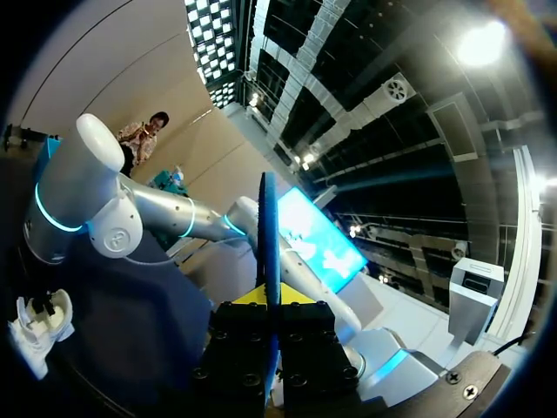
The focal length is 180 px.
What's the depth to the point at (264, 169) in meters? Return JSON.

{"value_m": 2.3}

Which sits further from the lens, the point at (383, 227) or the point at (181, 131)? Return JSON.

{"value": "point at (383, 227)"}

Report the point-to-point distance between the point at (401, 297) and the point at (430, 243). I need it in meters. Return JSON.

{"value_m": 2.8}

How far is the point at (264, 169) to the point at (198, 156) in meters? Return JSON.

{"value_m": 0.9}

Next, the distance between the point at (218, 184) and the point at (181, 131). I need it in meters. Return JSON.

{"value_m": 1.1}

